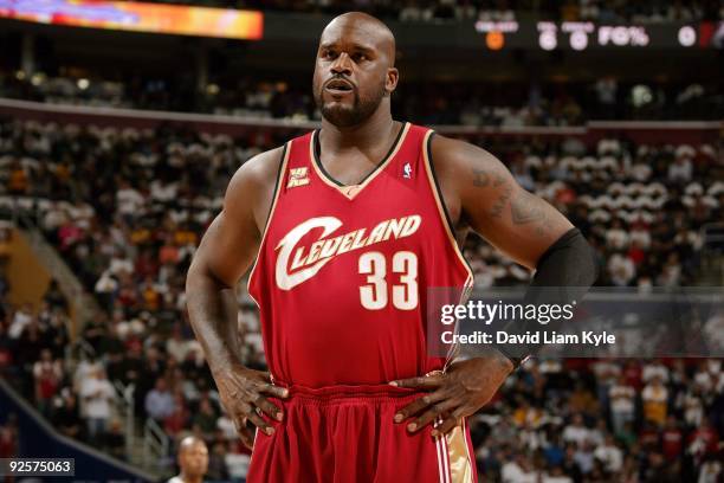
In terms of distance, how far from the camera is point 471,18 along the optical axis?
2522 centimetres

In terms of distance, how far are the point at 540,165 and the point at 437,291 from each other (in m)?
19.0

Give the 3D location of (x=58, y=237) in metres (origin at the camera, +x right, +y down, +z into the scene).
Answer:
(-4.61, -0.06, 17.06)

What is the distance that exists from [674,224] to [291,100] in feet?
32.8

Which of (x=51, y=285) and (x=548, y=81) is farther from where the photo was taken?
(x=548, y=81)

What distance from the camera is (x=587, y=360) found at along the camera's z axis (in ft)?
45.5

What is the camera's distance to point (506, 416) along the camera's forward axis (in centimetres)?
1325

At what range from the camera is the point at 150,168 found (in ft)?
67.4

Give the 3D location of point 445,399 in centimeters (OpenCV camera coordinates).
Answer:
(24, 46, 328)

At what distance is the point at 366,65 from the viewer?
135 inches

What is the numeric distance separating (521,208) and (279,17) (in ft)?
72.9

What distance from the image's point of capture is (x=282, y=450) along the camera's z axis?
10.9ft

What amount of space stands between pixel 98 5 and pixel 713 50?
13.9 m

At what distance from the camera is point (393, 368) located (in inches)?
130

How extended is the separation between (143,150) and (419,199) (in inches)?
729

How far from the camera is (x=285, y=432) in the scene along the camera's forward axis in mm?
3350

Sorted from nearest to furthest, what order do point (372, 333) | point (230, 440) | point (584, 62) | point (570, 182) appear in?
point (372, 333) → point (230, 440) → point (570, 182) → point (584, 62)

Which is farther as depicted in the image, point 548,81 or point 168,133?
point 548,81

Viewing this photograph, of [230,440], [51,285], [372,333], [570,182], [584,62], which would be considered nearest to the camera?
[372,333]

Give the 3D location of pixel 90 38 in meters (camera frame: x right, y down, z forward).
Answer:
(-6.33, -4.73, 26.17)

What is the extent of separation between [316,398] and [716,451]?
33.0 ft

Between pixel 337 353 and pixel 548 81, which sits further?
pixel 548 81

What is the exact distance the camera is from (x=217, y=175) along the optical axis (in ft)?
68.5
